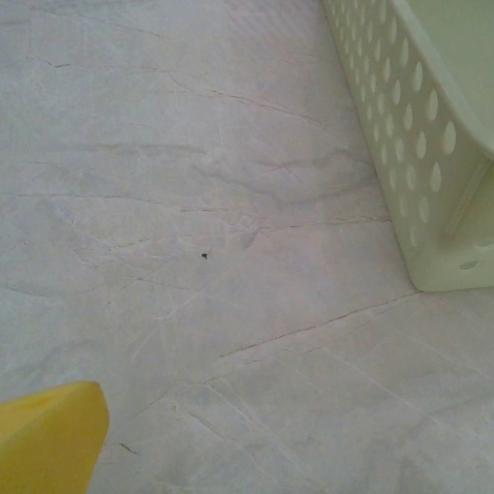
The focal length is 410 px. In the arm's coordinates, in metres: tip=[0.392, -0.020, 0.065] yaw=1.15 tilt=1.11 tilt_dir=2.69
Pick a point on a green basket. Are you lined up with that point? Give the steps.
Green basket: at (436, 155)
Going straight down, the gripper lands at: (299, 447)
Offset right in the image: about 0.038 m
Offset up in the image: about 0.067 m
Image right, in the arm's axes = (cos(yaw), sin(yaw)) = (cos(1.15), sin(1.15)) = (0.408, 0.913)
Image up, in the arm's axes = (-sin(yaw), cos(yaw)) = (-0.913, 0.408)
Move = offset right * image right + offset up * image up = 0.038 * (0.408, 0.913) + 0.067 * (-0.913, 0.408) = (-0.046, 0.062) m
Target = tip + move = (0.392, -0.020) + (-0.046, 0.062) = (0.346, 0.042) m
Distance to move = sqrt((-0.046)^2 + 0.062^2) = 0.077 m
Lined up (within 0.02 m)? 0.077 >= 0.02, so no
